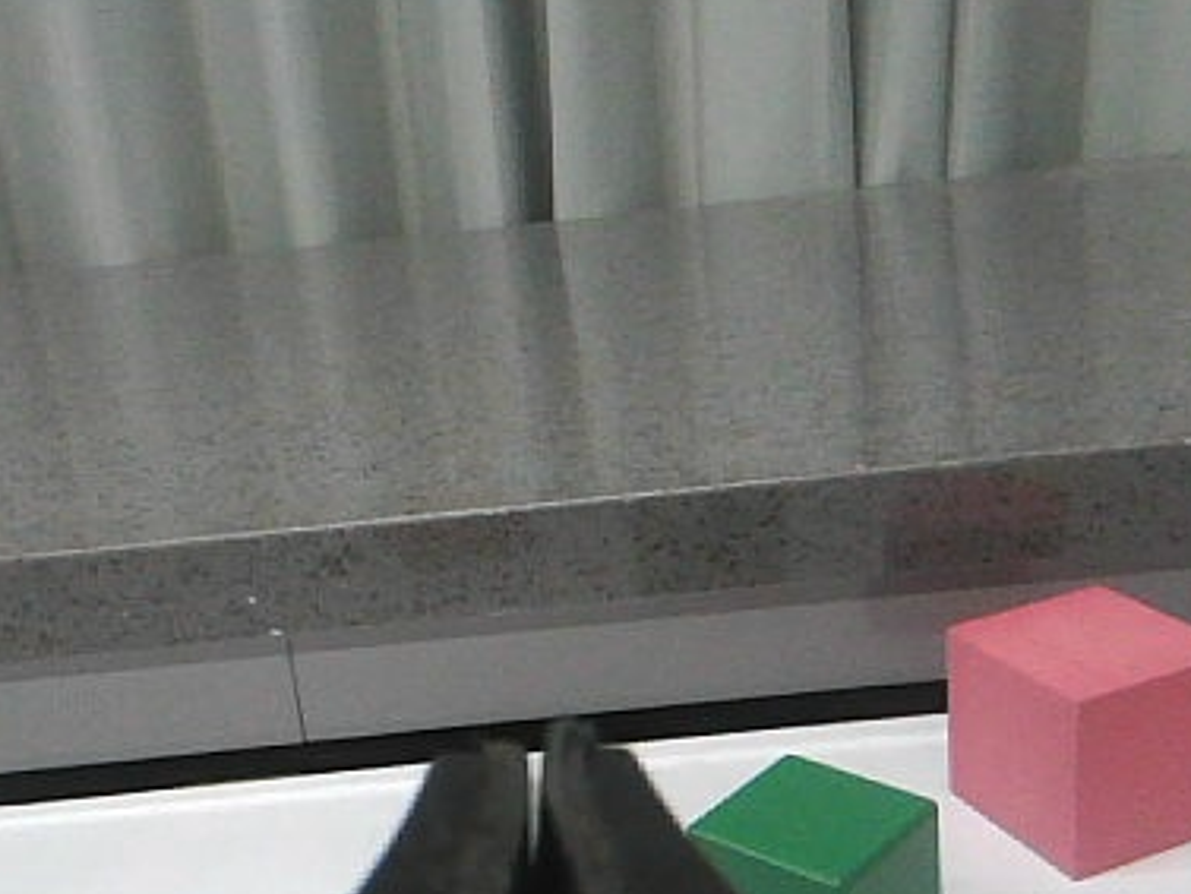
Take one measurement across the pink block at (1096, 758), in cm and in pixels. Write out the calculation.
Real size ~ 9.1 cm
Endpoints: (1096, 589), (1096, 870)
Size in the image = 870 - 589 = 281 px
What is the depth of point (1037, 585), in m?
0.549
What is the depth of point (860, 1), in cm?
112.9
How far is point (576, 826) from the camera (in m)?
0.105
